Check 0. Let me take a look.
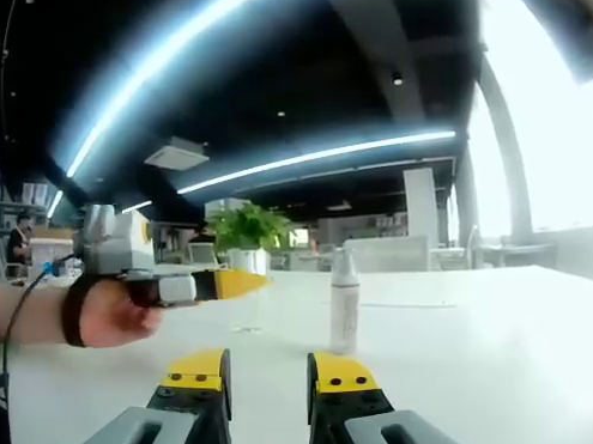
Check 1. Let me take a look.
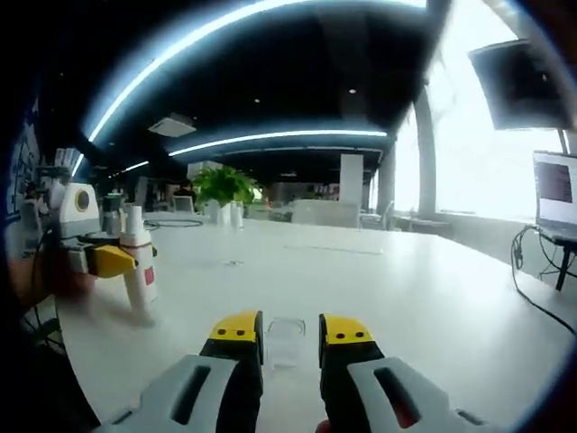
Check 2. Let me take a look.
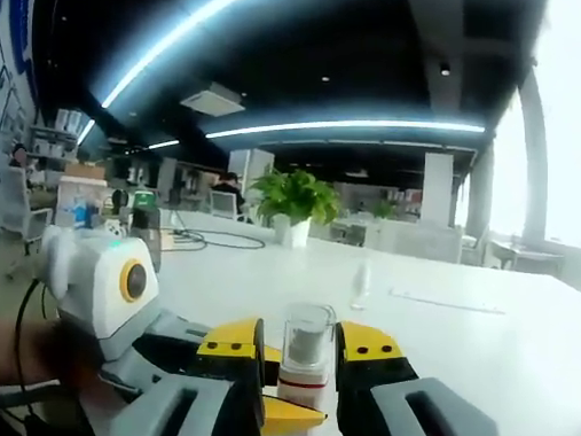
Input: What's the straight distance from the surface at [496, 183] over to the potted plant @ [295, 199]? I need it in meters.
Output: 3.70 m.
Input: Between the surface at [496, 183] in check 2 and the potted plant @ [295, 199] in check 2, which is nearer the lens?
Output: The potted plant @ [295, 199] in check 2.
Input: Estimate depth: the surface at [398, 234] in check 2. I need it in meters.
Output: 1.27 m.
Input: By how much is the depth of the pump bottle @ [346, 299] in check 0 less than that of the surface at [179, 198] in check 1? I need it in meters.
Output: 2.91 m.
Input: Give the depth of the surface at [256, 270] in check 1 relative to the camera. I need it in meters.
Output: 0.34 m.
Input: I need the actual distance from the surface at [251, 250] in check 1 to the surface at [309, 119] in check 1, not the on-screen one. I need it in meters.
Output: 3.66 m.
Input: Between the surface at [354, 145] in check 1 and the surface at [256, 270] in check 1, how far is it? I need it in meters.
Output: 5.05 m.
